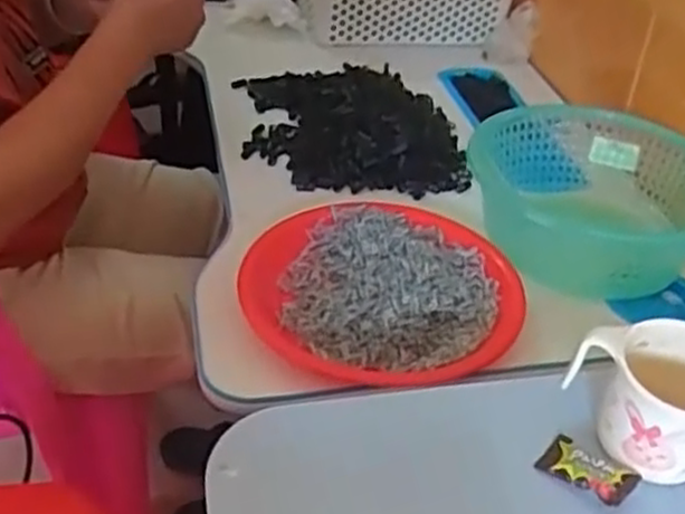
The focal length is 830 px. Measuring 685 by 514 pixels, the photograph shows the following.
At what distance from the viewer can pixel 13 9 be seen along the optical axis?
996 millimetres

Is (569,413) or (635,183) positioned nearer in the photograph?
(569,413)

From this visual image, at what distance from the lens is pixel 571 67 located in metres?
1.057

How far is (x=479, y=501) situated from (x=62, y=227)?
0.645 meters

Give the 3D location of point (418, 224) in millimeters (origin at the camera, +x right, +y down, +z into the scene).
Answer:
(70, -30, 762)

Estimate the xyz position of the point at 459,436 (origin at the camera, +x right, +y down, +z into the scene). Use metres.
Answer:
(0.070, 0.107, 0.496)

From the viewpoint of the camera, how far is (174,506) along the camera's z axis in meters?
1.346

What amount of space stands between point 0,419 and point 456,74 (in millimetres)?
678

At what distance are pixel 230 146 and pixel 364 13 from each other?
306mm

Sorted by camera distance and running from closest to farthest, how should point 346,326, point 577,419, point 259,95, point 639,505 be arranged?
point 639,505
point 577,419
point 346,326
point 259,95

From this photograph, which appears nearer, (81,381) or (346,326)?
(346,326)

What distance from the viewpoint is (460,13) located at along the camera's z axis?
3.664ft

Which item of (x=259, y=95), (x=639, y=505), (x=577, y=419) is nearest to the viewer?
(x=639, y=505)

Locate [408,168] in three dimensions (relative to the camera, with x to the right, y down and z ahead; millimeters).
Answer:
(69, -93, 862)

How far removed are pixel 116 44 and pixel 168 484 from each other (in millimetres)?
839

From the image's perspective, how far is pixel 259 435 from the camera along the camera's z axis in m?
0.495

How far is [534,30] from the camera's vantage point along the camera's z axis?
1.093 metres

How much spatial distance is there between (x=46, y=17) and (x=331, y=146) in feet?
1.409

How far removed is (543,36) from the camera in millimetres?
1093

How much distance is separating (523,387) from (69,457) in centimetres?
61.5

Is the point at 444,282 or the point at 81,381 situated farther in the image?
the point at 81,381

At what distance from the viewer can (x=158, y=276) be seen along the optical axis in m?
0.973

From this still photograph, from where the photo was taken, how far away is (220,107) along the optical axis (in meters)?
1.046
